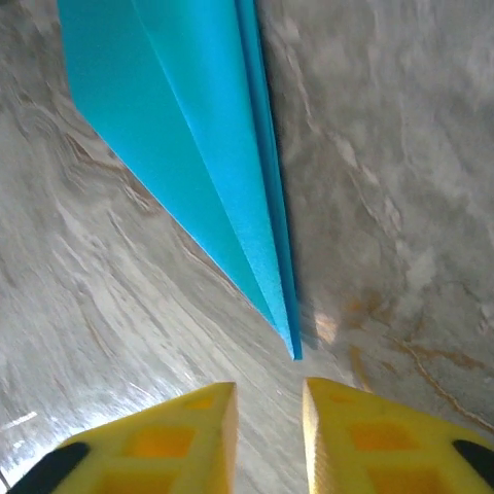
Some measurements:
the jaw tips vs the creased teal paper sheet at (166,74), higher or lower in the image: Lower.
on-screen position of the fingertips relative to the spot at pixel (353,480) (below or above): Above.
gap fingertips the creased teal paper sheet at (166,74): 9.8 cm.
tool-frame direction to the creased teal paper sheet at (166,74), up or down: Up.
